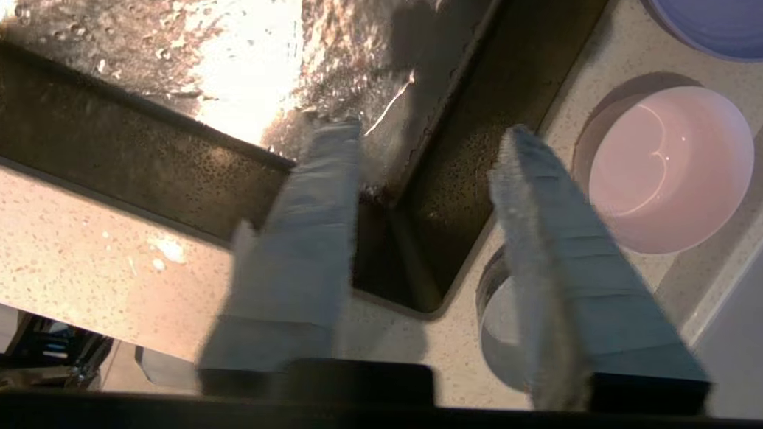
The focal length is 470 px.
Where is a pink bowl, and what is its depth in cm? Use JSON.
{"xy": [670, 167], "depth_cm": 36.5}
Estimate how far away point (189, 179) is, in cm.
43.0
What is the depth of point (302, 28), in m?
0.526
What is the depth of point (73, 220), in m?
0.326
